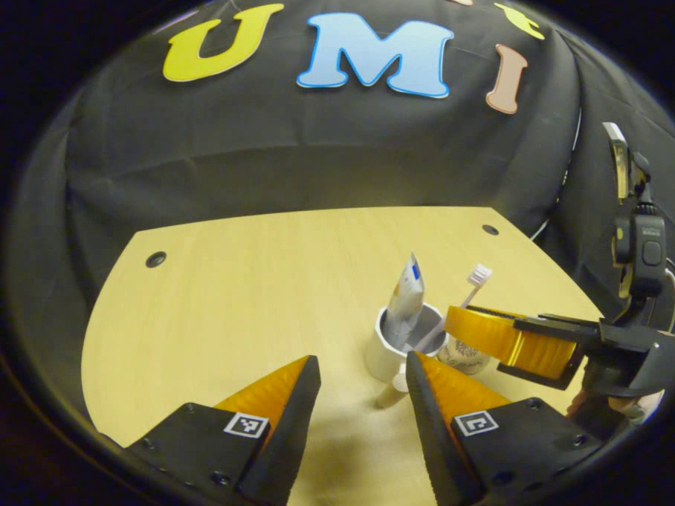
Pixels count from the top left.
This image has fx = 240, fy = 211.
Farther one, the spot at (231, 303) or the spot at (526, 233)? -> the spot at (526, 233)
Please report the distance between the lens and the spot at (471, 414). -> ~0.061 meters
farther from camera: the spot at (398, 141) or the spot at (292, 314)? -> the spot at (398, 141)
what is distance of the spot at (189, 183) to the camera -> ~0.577 meters
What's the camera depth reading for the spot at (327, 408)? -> ~0.234 meters
